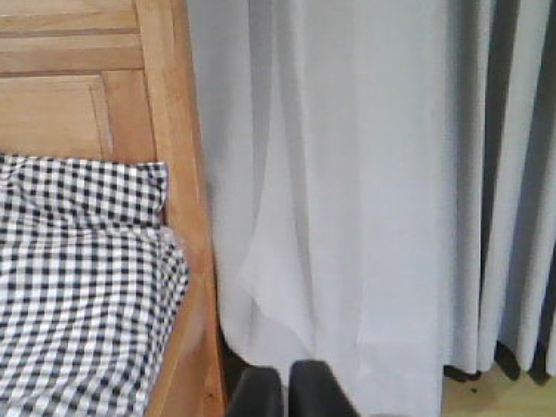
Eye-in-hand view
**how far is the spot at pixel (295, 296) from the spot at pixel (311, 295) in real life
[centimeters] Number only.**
3

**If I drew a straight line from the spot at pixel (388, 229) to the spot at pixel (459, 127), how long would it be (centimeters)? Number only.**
23

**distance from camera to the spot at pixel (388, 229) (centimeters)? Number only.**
126

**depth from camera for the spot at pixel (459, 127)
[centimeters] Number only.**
131

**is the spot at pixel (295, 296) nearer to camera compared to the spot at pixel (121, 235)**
no

